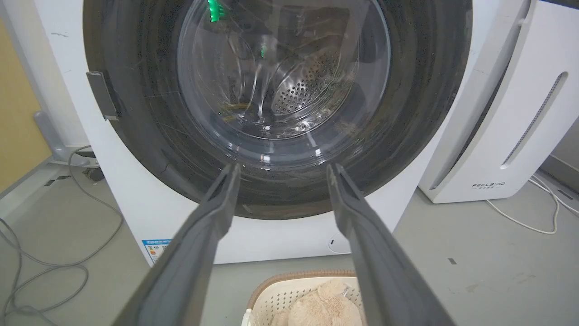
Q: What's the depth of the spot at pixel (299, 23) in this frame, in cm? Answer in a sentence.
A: The spot at pixel (299, 23) is at a depth of 31.5 centimetres.
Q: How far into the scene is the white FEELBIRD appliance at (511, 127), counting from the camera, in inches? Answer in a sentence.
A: The distance from the camera to the white FEELBIRD appliance at (511, 127) is 23.9 inches.
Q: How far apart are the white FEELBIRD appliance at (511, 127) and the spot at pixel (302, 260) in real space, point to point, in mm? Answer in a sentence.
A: Measured in 3D, the distance from the white FEELBIRD appliance at (511, 127) to the spot at pixel (302, 260) is 710 millimetres.
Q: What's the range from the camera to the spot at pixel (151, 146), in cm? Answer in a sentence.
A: The spot at pixel (151, 146) lies at roughly 32.0 centimetres from the camera.
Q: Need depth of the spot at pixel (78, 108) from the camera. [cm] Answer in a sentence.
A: The distance between the lens and the spot at pixel (78, 108) is 30.5 centimetres.
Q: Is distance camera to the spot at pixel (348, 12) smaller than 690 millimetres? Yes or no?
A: yes
